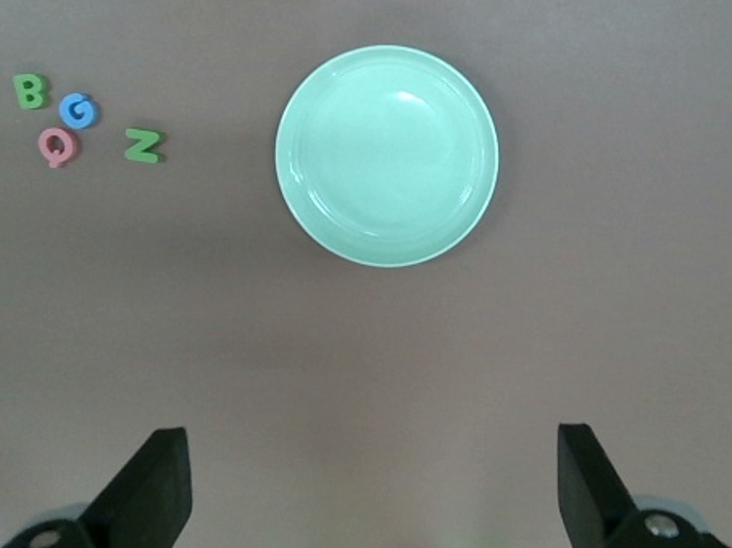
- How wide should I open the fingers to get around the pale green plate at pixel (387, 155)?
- Roughly 20.1 centimetres.
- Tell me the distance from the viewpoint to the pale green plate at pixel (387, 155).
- It's roughly 57.6 centimetres from the lens.
